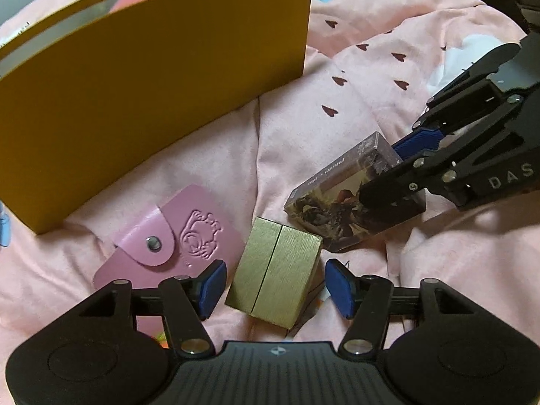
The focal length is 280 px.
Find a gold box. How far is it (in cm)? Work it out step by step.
Location: (279, 260)
Opposite edges: (258, 318), (291, 227)
Apparent size = √((291 - 258)² + (318 - 227)²) = 97 px
Real size ≈ 5.7 cm
Distance from the camera = focal length · real size / apparent size = 280 · 5.7 / 97 = 16.5 cm
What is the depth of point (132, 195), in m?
0.181
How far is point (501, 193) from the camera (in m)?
0.087
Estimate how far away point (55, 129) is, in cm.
12.4
